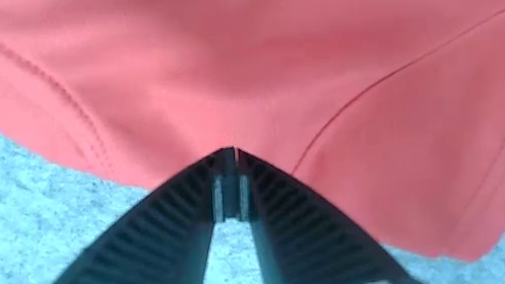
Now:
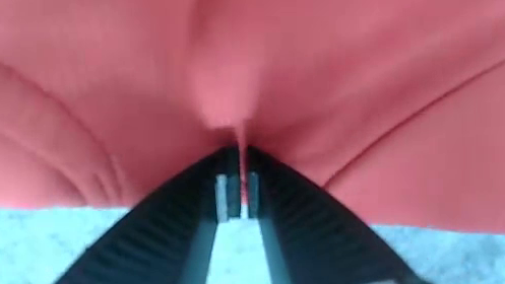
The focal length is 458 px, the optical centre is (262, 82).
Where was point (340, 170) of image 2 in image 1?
hidden
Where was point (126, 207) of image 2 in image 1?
hidden
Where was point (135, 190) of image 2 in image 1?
hidden
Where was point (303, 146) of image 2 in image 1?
hidden
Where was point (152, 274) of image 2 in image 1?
on the gripper
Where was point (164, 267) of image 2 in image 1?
on the gripper
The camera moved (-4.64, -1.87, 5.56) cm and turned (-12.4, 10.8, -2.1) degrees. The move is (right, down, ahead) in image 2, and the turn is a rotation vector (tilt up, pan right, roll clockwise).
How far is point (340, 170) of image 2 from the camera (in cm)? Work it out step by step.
In image 1: hidden, so can't triangulate
Estimated depth ~ 13.3 cm
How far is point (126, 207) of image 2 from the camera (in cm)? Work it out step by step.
In image 1: hidden, so can't triangulate
Estimated depth ~ 12.4 cm
